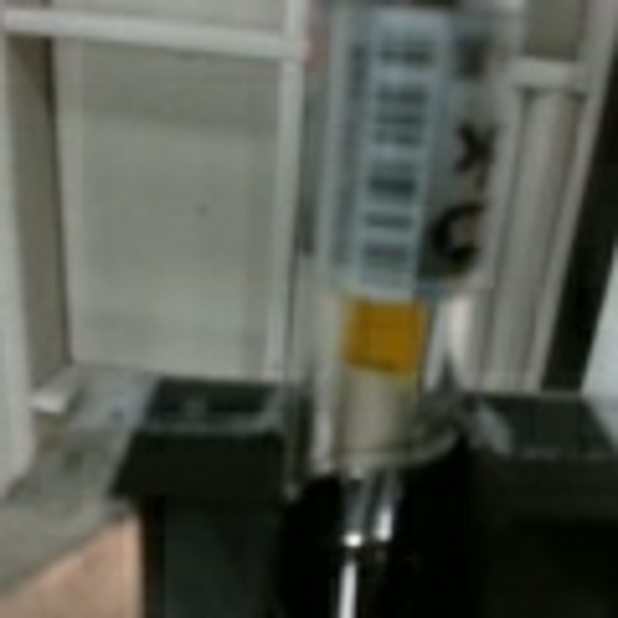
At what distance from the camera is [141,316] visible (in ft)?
0.606

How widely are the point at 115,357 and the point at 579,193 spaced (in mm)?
113

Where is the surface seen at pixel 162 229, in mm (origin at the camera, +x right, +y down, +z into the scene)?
(-39, -24, 176)

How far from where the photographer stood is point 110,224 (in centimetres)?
17.7

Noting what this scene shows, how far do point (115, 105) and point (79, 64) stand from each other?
0.010 meters

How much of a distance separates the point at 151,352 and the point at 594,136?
0.110 m

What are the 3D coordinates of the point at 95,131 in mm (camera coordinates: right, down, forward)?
(-51, -44, 169)

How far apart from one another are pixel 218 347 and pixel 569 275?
0.083 meters

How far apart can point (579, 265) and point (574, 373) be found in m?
0.021

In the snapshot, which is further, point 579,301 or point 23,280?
point 23,280

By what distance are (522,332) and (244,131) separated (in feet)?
0.236

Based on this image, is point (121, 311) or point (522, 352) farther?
point (121, 311)

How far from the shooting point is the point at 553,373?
150mm

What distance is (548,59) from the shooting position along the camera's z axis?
0.147 m

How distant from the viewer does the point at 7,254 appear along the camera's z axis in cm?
16.2

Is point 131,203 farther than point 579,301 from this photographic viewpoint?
Yes

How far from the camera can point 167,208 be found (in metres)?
0.174

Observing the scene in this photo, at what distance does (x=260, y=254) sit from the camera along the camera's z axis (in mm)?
176

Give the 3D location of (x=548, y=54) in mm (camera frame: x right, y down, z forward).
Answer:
(40, -52, 148)

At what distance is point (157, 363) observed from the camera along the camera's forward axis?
189mm

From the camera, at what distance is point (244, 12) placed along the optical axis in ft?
0.512
